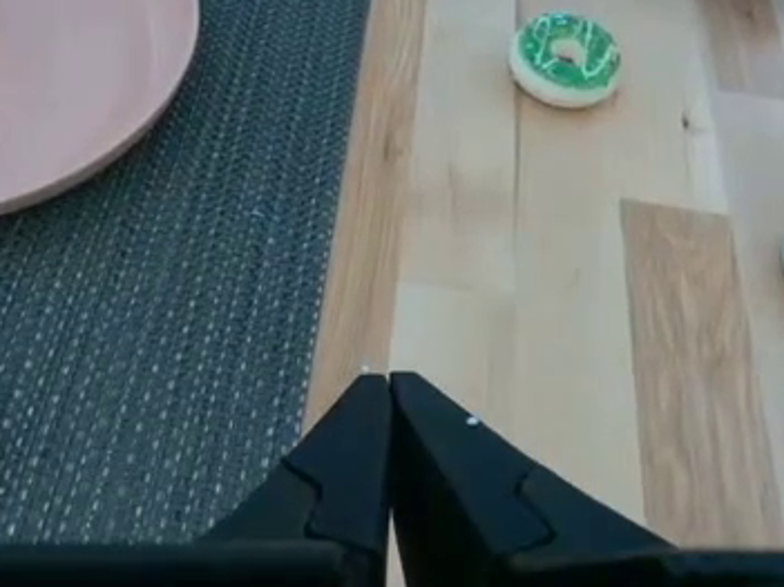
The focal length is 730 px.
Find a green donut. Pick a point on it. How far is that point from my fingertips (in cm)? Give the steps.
Where the fingertips would meet: at (394, 409), depth ~ 11.0 cm
Green donut: at (568, 50), depth ~ 31.5 cm
Ahead = object depth - fingertip depth = 31.5 - 11.0 = 20.5 cm
Right of the fingertips ~ 9.5 cm
Down from the fingertips ~ -12.1 cm
Total distance = sqrt(ahead**2 + right**2 + down**2) = sqrt(20.5**2 + 9.5**2 + (-12.1)**2) = 25.6 cm
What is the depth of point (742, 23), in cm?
36.1
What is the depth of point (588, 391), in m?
0.252
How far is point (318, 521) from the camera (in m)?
0.063
